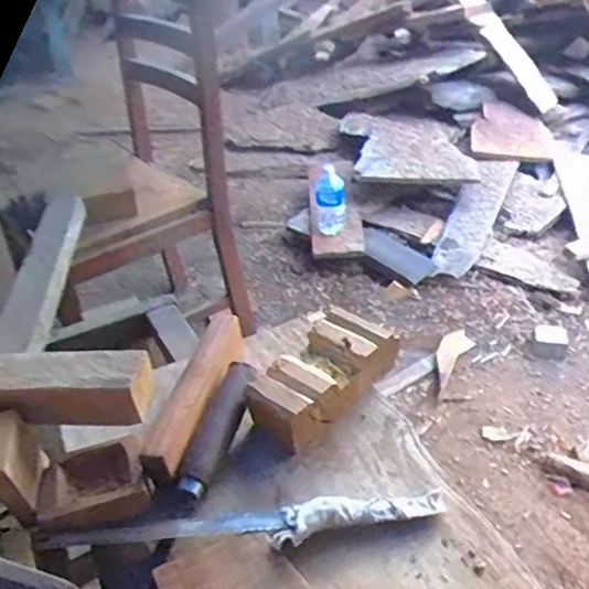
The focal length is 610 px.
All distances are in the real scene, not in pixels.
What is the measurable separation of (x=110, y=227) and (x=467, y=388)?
36.16 inches

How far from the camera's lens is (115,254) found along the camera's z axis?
135.2 centimetres

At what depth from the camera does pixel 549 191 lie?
2219 mm

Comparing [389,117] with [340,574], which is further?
[389,117]

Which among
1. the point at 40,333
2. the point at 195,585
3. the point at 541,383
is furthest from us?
the point at 541,383

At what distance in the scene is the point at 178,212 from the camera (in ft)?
4.726

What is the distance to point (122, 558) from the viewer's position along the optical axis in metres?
0.451

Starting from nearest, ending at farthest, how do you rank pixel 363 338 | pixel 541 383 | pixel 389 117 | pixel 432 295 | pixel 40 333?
1. pixel 363 338
2. pixel 40 333
3. pixel 541 383
4. pixel 432 295
5. pixel 389 117

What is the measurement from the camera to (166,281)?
2.077m

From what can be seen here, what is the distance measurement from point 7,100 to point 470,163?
1.920 m

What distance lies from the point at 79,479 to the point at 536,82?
2.642m

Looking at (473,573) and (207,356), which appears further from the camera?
(207,356)

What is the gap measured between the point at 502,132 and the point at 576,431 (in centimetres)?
143.4

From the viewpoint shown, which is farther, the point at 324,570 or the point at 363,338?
the point at 363,338

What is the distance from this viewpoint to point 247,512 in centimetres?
48.1

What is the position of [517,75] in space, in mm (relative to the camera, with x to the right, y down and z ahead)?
(955, -936, 2627)

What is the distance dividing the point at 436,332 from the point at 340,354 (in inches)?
45.84

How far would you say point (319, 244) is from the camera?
196.3 centimetres

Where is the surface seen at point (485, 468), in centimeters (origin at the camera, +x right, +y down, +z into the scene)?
(40.5, 36.8, 130.0)

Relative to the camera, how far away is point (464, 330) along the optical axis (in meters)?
1.693

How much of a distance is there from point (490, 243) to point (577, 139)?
2.875 feet

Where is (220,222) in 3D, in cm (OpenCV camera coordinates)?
(-18.4, -17.8, 151.6)

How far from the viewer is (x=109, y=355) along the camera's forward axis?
0.520 m
